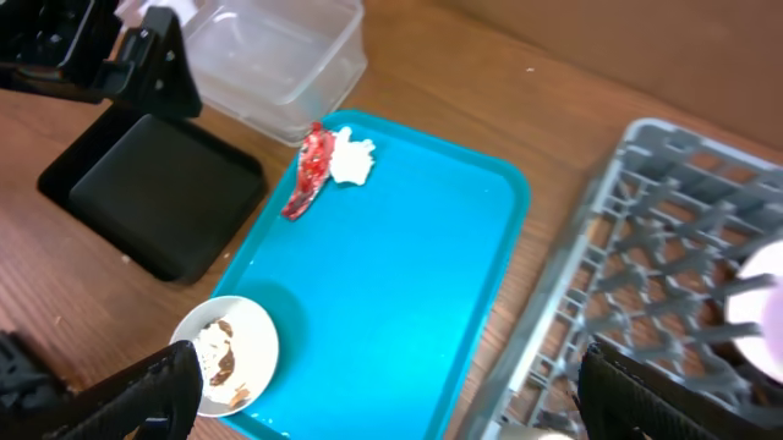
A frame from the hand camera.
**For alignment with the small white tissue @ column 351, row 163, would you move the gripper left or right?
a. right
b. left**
b

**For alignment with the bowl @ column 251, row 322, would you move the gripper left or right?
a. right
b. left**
b

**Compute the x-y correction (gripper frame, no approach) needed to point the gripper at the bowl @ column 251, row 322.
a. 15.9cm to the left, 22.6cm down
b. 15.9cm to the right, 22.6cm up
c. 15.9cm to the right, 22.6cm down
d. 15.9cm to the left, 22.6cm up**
a

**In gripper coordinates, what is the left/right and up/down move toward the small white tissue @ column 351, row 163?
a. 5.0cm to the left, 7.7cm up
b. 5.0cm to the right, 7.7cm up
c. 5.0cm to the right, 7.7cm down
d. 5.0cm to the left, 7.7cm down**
d

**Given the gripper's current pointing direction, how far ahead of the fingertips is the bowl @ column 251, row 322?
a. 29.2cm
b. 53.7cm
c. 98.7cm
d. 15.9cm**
a

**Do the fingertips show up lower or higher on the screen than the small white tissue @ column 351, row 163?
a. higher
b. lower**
b

